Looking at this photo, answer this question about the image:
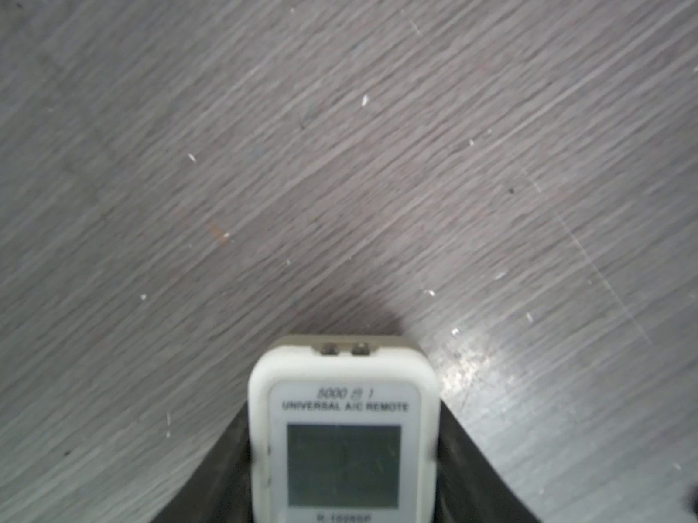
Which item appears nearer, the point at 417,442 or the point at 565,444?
the point at 417,442

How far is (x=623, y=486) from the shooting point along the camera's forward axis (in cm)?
10.6

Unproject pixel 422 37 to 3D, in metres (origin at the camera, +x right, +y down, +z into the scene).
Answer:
(0.021, -0.060, 0.081)

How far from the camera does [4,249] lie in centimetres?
8.9

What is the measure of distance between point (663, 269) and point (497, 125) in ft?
0.221

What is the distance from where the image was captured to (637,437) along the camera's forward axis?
103mm

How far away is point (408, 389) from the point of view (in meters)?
0.076

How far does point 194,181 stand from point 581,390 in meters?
0.139

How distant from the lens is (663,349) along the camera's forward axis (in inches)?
3.86

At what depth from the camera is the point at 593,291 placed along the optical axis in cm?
9.4

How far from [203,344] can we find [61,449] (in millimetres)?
63

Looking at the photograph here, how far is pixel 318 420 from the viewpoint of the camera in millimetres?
76

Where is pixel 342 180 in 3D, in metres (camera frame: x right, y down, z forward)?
(-0.002, -0.023, 0.088)

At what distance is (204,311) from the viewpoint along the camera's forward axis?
0.308 feet

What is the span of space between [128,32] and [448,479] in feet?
0.466
